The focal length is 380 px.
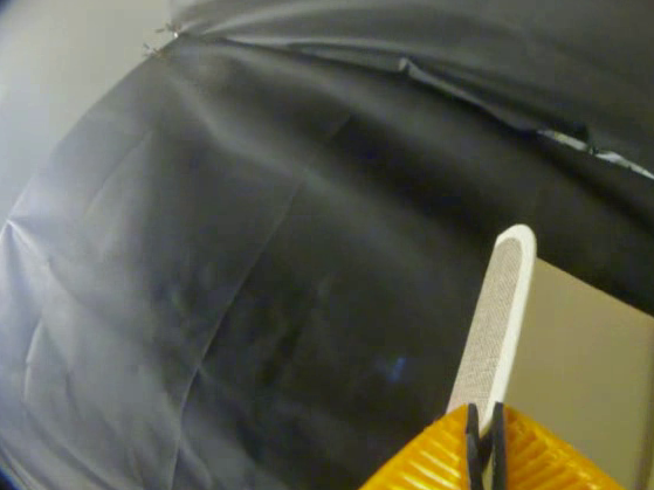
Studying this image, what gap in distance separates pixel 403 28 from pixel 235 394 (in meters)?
0.76

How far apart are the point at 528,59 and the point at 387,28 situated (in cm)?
27.8

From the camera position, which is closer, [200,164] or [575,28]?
[575,28]

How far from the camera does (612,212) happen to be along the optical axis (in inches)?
19.98

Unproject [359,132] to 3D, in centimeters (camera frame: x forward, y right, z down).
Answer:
(65.5, 4.6, -22.5)

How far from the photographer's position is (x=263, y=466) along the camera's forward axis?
49.3 cm

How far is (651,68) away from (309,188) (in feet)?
2.04

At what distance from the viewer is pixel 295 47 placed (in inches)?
30.16

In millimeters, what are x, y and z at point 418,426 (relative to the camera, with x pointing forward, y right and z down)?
(461, 103, 283)

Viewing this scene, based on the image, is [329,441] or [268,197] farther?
[268,197]

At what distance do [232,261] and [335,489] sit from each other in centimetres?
41.7

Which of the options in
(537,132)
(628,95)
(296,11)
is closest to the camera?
(628,95)

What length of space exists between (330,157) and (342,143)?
0.126 ft

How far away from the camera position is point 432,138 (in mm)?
619

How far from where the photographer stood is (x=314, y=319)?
0.55 m

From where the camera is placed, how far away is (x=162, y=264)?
2.118ft

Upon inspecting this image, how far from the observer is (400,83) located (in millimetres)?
675

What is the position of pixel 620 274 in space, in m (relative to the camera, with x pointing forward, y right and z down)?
(0.475, 0.457, 0.053)

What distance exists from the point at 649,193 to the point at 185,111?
3.198 feet

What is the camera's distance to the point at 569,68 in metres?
0.50

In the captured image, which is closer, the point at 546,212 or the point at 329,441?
the point at 329,441

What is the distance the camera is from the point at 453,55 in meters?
0.61

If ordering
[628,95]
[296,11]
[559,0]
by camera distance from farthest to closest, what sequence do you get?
1. [296,11]
2. [628,95]
3. [559,0]
